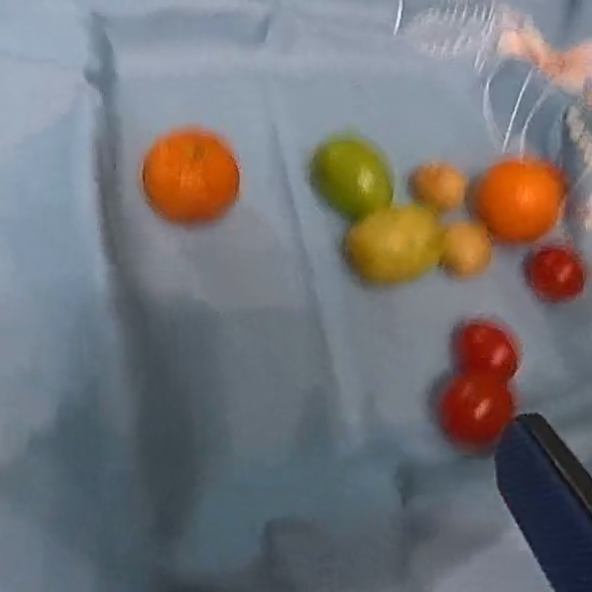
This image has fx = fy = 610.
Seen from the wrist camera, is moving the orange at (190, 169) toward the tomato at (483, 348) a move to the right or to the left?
Right
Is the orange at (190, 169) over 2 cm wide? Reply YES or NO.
YES
